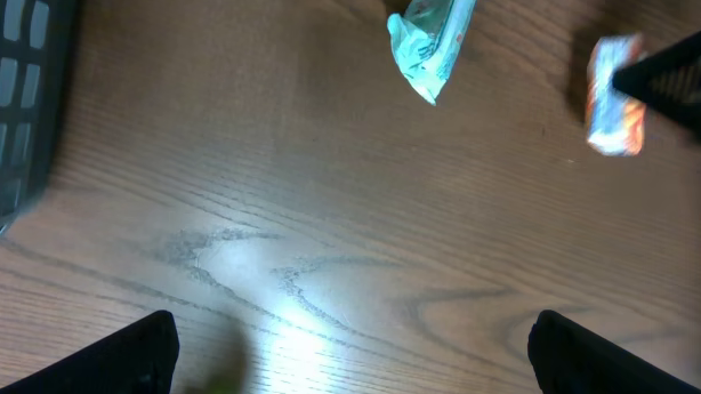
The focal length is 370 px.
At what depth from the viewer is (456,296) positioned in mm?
338

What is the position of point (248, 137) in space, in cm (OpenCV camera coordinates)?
(-8.1, -4.7, 29.4)

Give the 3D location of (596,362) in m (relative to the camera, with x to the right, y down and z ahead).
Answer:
(0.047, 0.032, 0.070)

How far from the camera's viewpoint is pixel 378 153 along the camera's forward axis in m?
0.31

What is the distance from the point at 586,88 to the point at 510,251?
0.16 m

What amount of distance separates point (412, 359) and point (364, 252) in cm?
11.5

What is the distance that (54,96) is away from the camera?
0.857 ft

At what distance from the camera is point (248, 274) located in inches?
12.29

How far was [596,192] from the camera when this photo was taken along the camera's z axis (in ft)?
1.10

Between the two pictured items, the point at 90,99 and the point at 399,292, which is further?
the point at 399,292

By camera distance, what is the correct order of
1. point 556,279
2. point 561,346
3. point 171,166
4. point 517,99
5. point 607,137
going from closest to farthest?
point 561,346
point 607,137
point 171,166
point 517,99
point 556,279

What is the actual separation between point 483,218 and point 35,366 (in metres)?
0.40

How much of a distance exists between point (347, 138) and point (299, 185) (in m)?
0.06

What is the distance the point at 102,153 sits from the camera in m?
0.28

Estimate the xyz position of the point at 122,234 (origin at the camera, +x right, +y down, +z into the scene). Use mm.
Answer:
(-182, 30, 295)

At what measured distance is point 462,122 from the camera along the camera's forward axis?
31.1 centimetres

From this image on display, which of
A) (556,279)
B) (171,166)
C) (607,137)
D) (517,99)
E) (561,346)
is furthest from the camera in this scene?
(556,279)

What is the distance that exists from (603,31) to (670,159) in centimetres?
13.7

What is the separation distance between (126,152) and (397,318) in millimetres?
264

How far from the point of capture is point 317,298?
323 mm

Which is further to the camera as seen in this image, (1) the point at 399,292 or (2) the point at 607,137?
(1) the point at 399,292

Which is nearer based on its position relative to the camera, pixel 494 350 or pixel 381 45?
pixel 381 45

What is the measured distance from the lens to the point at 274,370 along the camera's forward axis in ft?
1.08
